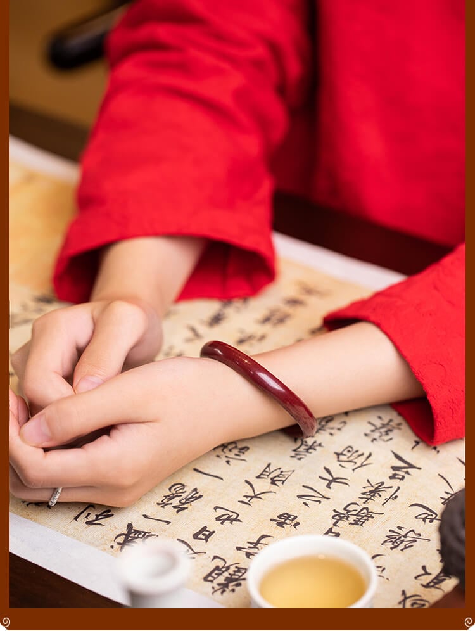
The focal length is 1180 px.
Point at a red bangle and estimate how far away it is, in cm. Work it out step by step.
Pixel: (263, 382)
Endpoints: (209, 341), (316, 424)
Span in the image = sqrt((316 - 209)**2 + (424 - 341)**2) = 135 px
Real span ~ 7.6 cm
Depth = focal length * real span / span in the image = 1180 * 7.6 / 135 = 66.4 cm
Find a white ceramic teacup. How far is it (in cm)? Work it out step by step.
Pixel: (309, 550)
Endpoints: (251, 564), (372, 562)
Span in the image = sqrt((372 - 251)**2 + (564 - 562)**2) = 121 px
Real span ~ 5.7 cm
Depth = focal length * real span / span in the image = 1180 * 5.7 / 121 = 55.6 cm
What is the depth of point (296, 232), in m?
0.97
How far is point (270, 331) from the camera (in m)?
0.84
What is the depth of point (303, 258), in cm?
93.2
